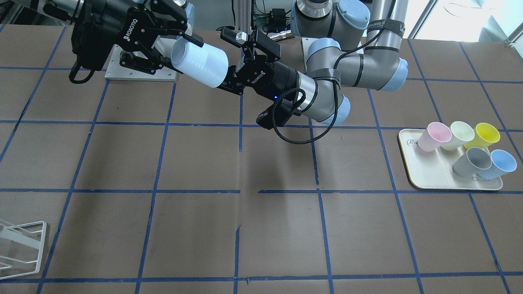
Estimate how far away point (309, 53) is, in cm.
66.0
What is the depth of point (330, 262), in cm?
76.5
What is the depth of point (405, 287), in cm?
74.1
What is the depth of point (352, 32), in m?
0.956
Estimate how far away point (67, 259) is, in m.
0.738
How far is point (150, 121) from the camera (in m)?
0.956
